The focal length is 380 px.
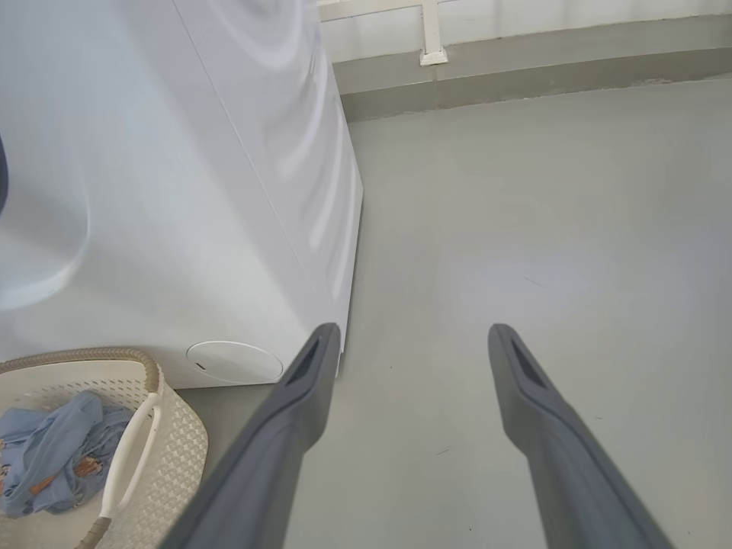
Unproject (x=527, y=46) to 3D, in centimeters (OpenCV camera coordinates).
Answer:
(40.5, -57.3, 90.3)

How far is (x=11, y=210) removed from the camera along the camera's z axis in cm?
31.1

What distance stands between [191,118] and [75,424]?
386mm

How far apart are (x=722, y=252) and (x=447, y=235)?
379mm

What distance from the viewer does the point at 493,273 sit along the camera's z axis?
0.530m

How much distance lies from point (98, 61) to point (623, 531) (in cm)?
27.8

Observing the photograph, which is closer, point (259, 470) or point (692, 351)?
point (259, 470)

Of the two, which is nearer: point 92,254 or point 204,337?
point 92,254

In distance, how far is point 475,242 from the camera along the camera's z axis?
0.581 m

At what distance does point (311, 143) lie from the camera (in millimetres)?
438

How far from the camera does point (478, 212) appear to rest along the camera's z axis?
2.064 ft

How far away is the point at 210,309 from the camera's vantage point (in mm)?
360

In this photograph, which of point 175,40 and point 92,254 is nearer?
point 175,40

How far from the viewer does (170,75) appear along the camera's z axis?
21.8 cm

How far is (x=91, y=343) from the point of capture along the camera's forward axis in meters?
0.424

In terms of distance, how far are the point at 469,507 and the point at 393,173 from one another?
23.68 inches

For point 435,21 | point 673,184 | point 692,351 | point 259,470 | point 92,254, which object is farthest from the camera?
point 435,21

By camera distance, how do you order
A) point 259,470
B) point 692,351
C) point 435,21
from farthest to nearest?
point 435,21
point 692,351
point 259,470

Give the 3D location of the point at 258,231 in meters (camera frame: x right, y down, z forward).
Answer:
(-0.083, -0.033, 0.302)

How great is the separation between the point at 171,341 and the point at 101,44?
0.289 meters

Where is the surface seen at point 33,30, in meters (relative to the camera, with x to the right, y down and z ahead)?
(-0.170, -0.125, 0.198)

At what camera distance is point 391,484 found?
14.80 inches

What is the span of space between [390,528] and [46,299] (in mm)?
384
